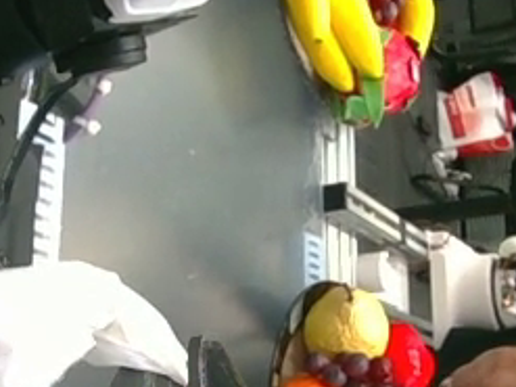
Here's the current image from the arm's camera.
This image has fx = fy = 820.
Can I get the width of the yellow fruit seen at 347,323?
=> 2.8 inches
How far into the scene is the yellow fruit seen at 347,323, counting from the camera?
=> 26.9 inches
